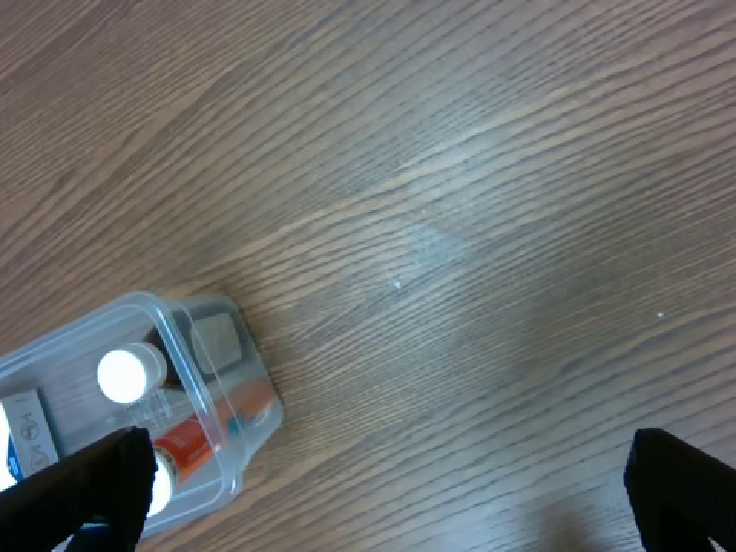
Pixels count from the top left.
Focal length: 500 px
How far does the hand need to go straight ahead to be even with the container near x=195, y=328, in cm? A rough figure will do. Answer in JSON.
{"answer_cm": 19}
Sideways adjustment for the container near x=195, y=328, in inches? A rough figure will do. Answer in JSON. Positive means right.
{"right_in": -5}
